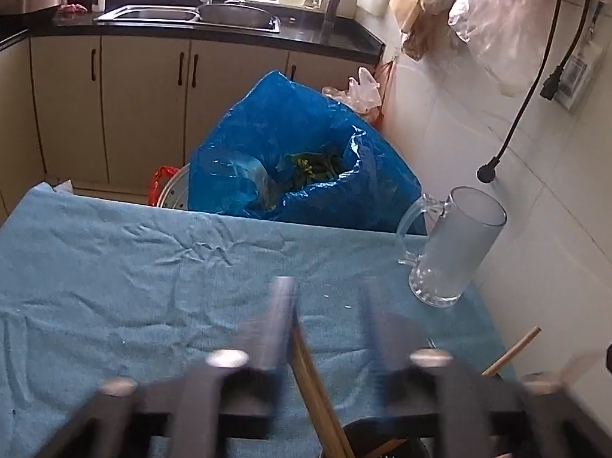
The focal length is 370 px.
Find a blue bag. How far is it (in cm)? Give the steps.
Location: (244, 172)
Endpoints: (207, 138), (403, 161)
Apparent span = √((403 − 207)² + (161 − 138)²) = 197 px
Actual span ≈ 40.3 cm
Distance = focal length × actual span ÷ apparent span = 370 × 40.3 ÷ 197 = 75.7 cm
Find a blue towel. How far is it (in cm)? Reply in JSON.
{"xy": [82, 293], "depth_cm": 34.4}
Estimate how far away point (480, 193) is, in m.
0.453
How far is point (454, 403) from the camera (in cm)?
6.3
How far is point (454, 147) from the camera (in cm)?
80.9
